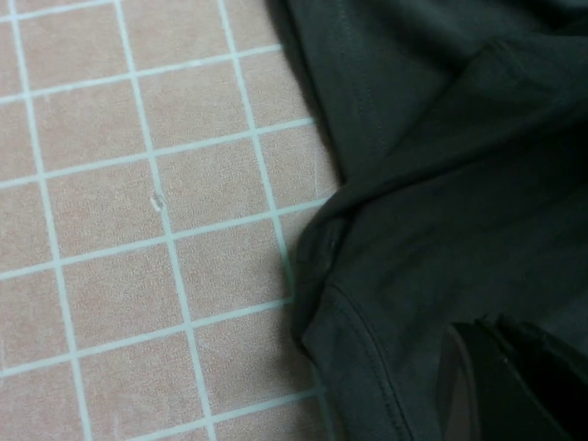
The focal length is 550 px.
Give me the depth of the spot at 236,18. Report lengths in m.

0.265

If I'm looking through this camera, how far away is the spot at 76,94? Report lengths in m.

0.249

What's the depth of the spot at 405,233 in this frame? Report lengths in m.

0.246

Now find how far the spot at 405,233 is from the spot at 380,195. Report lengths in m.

0.020

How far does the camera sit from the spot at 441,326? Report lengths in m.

0.235

